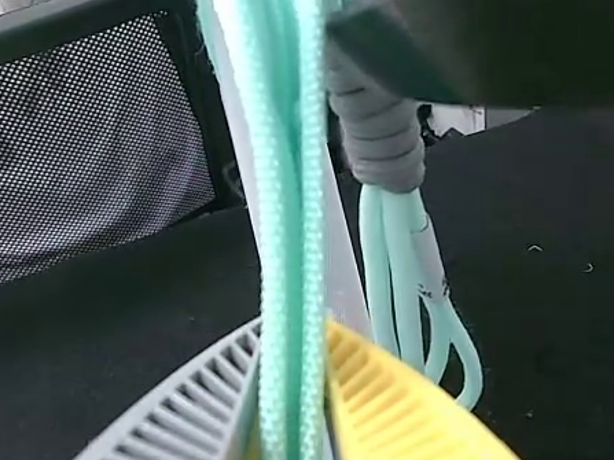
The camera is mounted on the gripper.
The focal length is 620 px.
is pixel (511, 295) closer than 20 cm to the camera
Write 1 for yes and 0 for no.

0

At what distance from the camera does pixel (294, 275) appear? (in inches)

4.4

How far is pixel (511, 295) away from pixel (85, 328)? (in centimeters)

29.7

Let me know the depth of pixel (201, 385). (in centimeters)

11.0

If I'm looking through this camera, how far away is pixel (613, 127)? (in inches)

17.0

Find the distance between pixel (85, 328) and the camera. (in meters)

0.455

